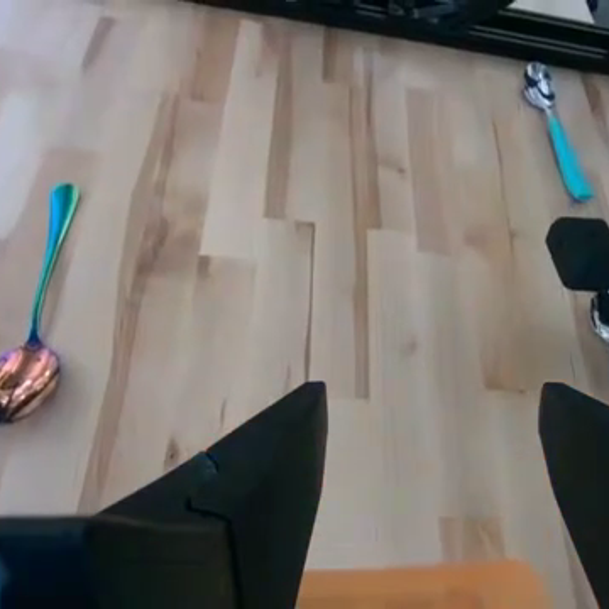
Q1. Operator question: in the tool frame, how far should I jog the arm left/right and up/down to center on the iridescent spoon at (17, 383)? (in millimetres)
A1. 233 left, then 98 down

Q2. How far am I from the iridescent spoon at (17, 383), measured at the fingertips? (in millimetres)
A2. 319

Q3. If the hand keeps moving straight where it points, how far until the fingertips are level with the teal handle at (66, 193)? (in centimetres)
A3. 32.9

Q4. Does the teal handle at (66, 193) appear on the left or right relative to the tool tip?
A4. left

